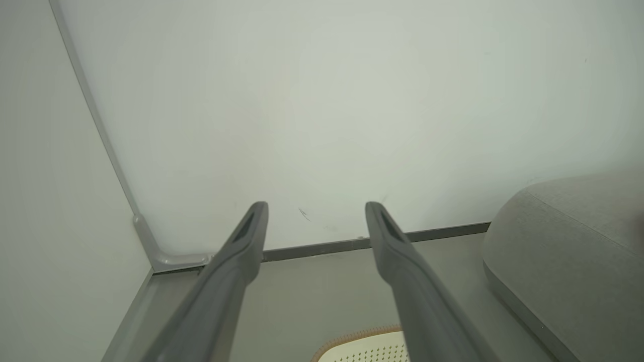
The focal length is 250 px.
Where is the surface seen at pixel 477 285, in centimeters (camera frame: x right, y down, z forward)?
(49.7, 29.8, 76.0)

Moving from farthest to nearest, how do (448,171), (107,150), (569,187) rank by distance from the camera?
(448,171)
(107,150)
(569,187)

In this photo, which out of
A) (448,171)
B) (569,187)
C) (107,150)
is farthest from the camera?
(448,171)

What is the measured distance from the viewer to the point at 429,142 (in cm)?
76.4

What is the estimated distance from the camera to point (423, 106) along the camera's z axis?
27.89 inches

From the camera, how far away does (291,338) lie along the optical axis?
63.8 centimetres

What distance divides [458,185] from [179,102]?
916 mm

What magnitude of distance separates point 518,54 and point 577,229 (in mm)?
519

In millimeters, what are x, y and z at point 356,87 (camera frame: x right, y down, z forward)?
(95, -289, 663)

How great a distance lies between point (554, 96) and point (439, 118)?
39.2cm

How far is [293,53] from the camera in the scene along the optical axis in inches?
23.97

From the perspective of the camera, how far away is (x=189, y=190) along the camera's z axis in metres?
0.738

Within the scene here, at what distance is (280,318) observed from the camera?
691mm

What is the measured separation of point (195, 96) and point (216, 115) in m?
0.069

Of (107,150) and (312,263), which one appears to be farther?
(312,263)

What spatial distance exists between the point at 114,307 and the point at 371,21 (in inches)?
37.93

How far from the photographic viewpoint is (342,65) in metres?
0.635

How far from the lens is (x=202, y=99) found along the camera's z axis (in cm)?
63.3

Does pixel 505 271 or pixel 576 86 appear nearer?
pixel 505 271

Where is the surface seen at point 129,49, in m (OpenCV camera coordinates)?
(-0.471, -0.350, 0.564)

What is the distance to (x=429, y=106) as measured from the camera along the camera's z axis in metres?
0.711

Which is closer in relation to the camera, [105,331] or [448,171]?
[105,331]

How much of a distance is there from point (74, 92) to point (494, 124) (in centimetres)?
116.4
